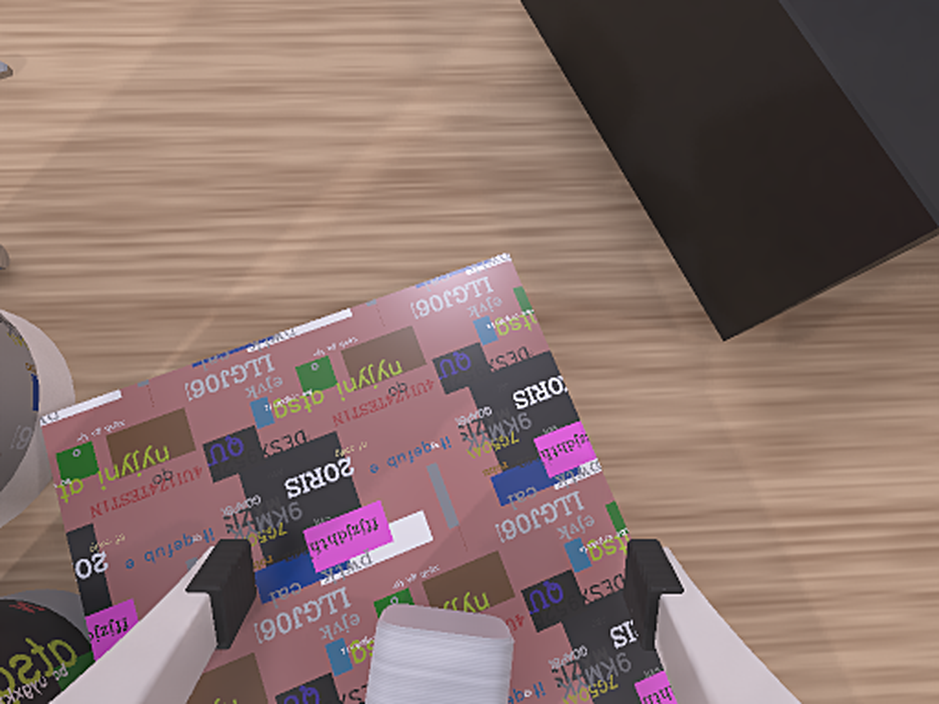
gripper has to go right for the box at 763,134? yes
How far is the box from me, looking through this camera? around 12.6 centimetres
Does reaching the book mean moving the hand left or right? left
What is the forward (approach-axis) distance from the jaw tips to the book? around 2.3 centimetres
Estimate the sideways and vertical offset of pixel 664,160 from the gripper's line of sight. 6.1 centimetres to the right / 7.9 centimetres up
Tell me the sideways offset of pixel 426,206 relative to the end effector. 0.8 centimetres to the left
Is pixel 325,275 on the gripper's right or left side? left
